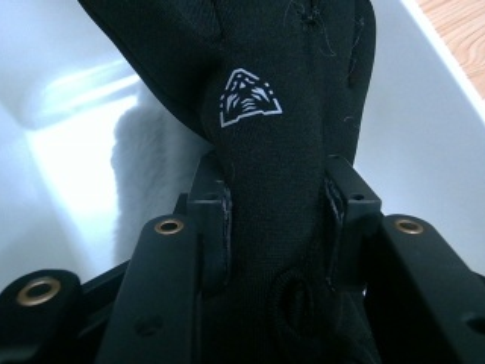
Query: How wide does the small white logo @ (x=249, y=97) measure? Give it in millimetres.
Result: 16 mm
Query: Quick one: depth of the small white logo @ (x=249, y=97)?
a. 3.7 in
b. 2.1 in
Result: a.
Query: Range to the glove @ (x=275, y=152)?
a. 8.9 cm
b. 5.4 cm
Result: a.
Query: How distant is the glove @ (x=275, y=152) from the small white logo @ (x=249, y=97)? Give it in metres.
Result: 0.018 m
